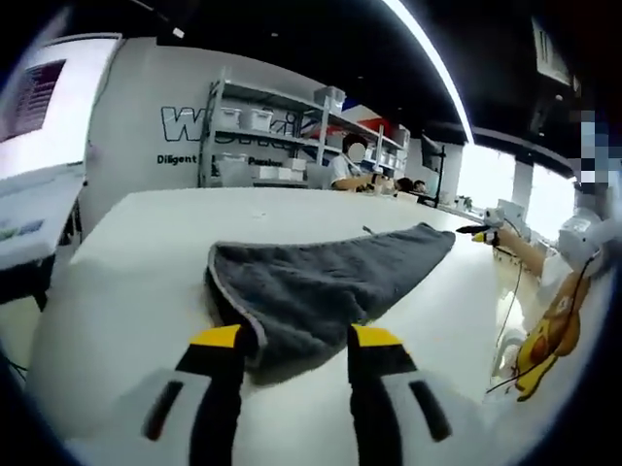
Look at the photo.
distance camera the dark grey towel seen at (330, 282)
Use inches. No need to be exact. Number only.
9

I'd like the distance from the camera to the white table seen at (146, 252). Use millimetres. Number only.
275

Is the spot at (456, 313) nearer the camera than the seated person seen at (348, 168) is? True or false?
true

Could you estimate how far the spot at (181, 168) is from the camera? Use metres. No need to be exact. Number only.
2.07

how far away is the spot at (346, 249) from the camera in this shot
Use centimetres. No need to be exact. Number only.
36

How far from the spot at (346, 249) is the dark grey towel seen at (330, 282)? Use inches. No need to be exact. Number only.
6

